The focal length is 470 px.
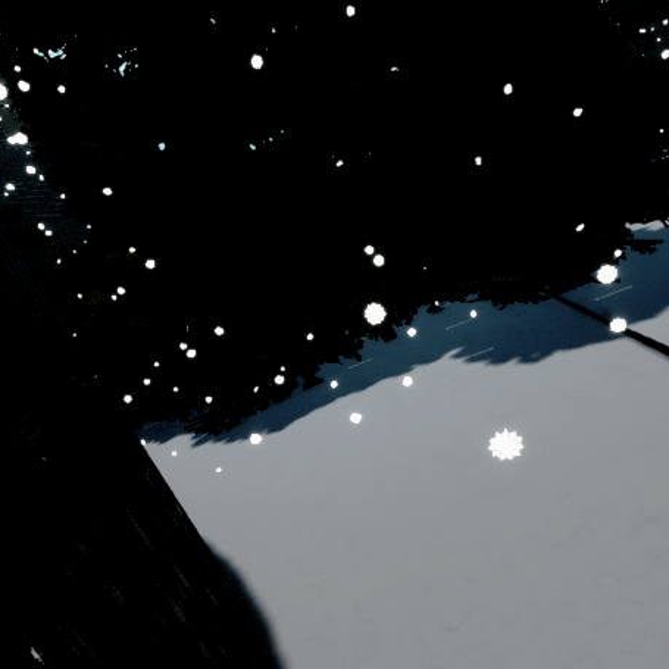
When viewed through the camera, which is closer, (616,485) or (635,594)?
(635,594)

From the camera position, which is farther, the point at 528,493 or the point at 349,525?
the point at 349,525

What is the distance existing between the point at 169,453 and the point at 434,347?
684cm

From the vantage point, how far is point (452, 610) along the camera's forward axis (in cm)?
345

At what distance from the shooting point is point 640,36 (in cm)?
844

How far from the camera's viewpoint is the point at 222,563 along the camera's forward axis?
561 cm

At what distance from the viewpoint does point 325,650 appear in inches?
142

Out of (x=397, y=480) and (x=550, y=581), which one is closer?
(x=550, y=581)

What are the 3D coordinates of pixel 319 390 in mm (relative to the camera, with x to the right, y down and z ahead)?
(-333, 1371, 10977)

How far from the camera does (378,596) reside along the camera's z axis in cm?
393

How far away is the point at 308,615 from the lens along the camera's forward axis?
410cm

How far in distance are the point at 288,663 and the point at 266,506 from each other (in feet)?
9.70

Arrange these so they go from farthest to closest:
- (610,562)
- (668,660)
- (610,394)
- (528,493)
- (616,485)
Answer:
(610,394), (528,493), (616,485), (610,562), (668,660)

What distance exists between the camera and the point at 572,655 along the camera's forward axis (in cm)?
271

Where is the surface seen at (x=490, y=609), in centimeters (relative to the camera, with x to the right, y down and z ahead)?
(119, 211, 331)

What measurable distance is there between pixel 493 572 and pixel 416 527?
3.65 feet

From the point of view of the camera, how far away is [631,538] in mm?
3350

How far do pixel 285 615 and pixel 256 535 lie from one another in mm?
1745

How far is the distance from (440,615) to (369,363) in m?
7.94

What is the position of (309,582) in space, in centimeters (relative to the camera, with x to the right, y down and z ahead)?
(-25, 253, 452)

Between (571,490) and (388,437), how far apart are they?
123 inches

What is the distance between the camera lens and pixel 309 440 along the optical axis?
825 centimetres

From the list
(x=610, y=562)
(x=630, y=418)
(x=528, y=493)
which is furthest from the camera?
(x=630, y=418)
